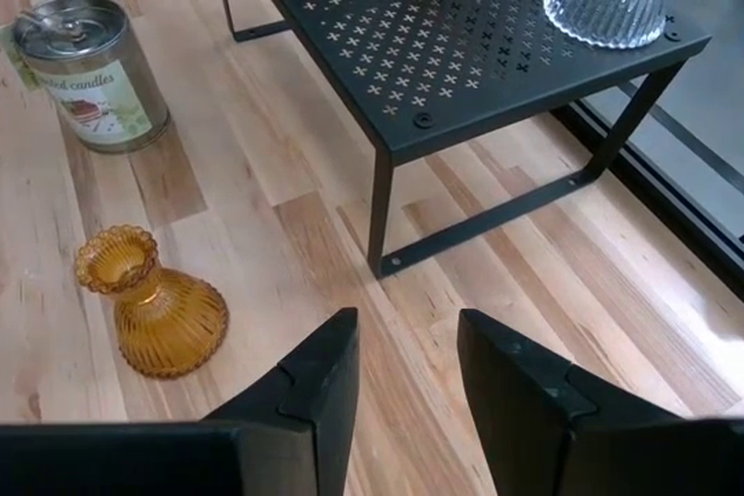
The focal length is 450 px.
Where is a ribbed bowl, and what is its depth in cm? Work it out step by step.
Position in the image: (608, 22)
Opposite edges: (555, 24), (664, 24)
Apparent size = 664 − 555 = 109 px
True size ≈ 6.3 cm
Depth = focal length × true size / apparent size = 450 × 6.3 / 109 = 26.0 cm
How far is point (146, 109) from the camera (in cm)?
35.6
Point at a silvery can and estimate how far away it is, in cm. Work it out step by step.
Position in the image: (76, 42)
Opposite edges: (55, 100), (138, 43)
Apparent size = √((138 − 55)² + (100 − 43)²) = 101 px
True size ≈ 7.2 cm
Depth = focal length × true size / apparent size = 450 × 7.2 / 101 = 32.1 cm
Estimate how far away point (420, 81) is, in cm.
22.3
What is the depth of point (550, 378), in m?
0.070
